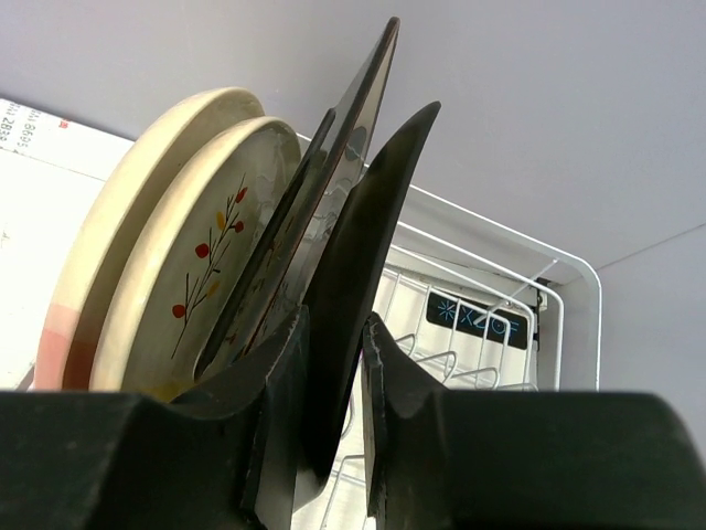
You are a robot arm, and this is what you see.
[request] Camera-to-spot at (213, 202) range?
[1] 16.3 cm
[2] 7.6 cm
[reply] 1
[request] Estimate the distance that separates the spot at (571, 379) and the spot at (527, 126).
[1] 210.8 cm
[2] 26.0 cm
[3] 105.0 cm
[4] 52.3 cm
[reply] 2
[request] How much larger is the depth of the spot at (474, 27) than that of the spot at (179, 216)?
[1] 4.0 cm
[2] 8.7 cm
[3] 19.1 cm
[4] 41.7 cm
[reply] 2
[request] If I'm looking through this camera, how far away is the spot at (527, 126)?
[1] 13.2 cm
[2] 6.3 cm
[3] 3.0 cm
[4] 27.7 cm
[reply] 4
